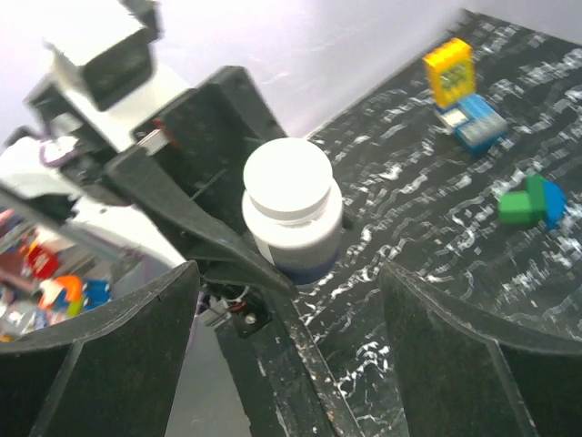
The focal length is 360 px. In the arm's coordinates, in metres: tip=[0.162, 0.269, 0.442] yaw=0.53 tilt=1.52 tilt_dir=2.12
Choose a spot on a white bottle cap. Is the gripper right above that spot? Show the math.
White bottle cap: pixel (287, 177)
Where the gripper would land: (431, 419)
Offset right in the image ≈ 0.006 m, after correcting for the viewing angle (in raw pixels, the point is left of the landing spot)
Offset up in the image ≈ 0.037 m
Image right, in the arm's axes = (cos(yaw), sin(yaw)) = (cos(0.53), sin(0.53)) = (0.863, 0.506)
Image up, in the arm's axes = (-sin(yaw), cos(yaw)) = (-0.506, 0.863)
Move = offset right · image right + offset up · image up = 0.006 · (0.863, 0.506) + 0.037 · (-0.506, 0.863) = (-0.014, 0.035) m
Target = tip + move = (0.162, 0.269) + (-0.014, 0.035) = (0.148, 0.304) m
Length of the move = √((-0.014)² + 0.035²) = 0.038 m
Lined up (within 0.02 m)? 0.038 ≥ 0.02, so no
